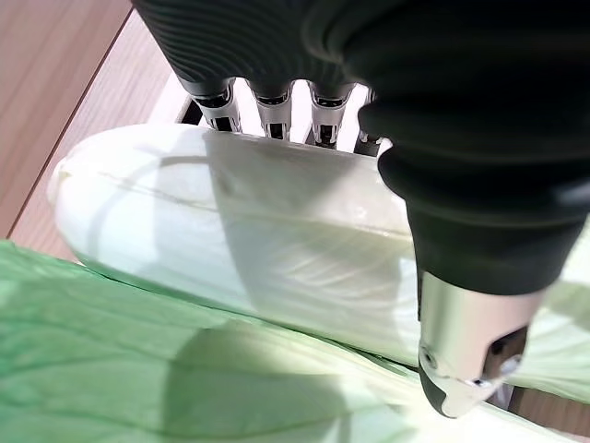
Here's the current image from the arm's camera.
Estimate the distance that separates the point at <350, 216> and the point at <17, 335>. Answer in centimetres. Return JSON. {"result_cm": 15.2}
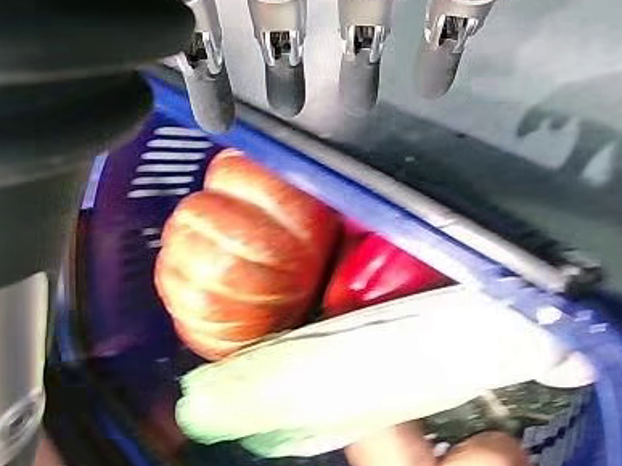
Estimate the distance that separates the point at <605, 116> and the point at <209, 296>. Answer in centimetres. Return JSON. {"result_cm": 38.8}
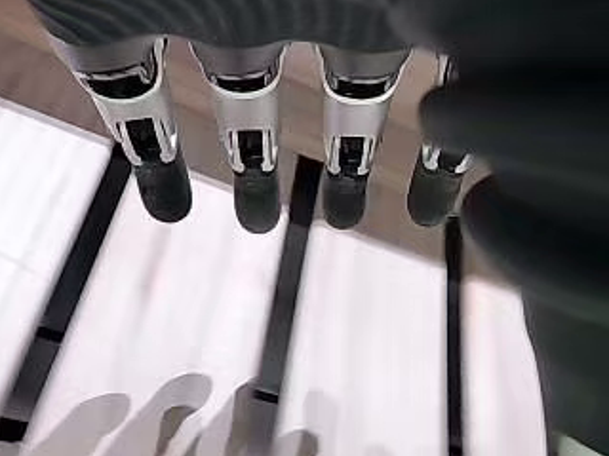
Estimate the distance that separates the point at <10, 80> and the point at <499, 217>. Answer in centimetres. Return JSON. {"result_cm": 27.2}
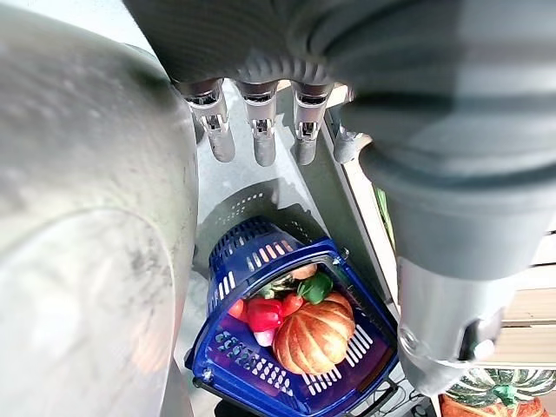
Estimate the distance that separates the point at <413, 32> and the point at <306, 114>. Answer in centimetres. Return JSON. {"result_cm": 10.8}
